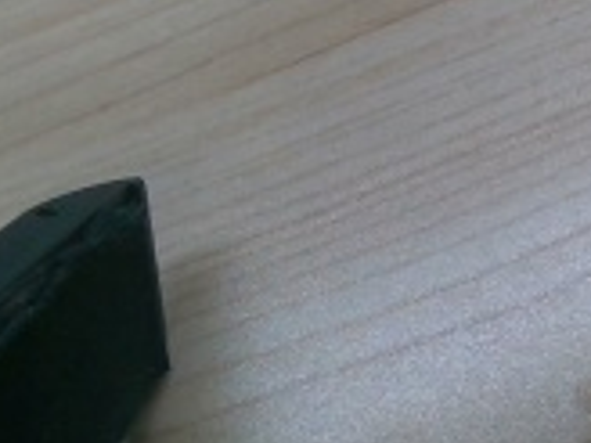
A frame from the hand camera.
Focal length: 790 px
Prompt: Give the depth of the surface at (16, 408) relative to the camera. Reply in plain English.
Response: The surface at (16, 408) appears at a camera distance of 2.8 in.

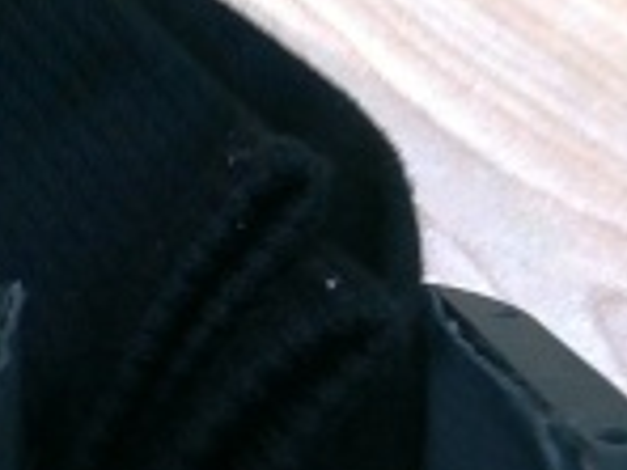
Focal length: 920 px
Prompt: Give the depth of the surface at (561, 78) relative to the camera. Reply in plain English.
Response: The surface at (561, 78) appears at a camera distance of 6.0 in.

